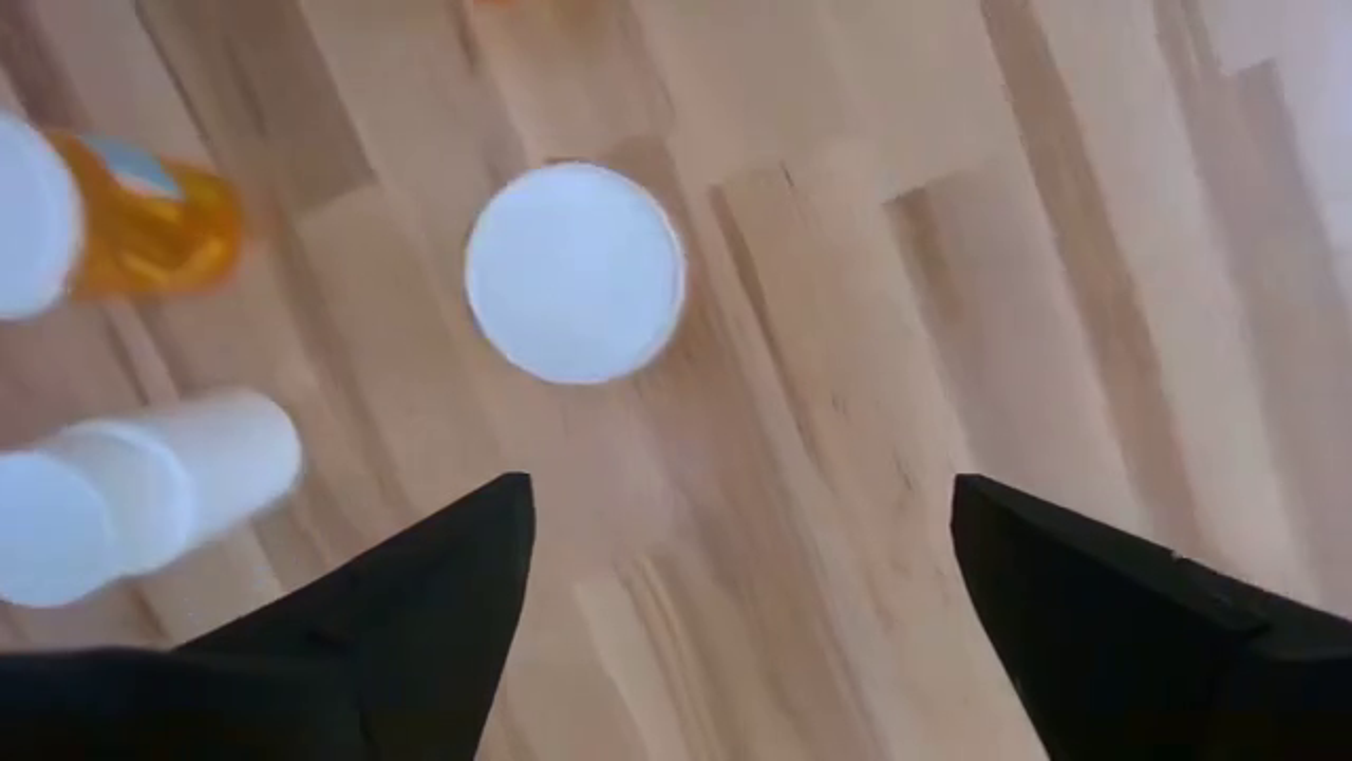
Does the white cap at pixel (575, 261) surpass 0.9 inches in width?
Yes

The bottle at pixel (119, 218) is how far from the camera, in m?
That's 0.157 meters.

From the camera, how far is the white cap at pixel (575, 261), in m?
That's 0.138 meters.

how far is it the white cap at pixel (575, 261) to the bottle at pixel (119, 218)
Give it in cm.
Just about 11.2 centimeters.

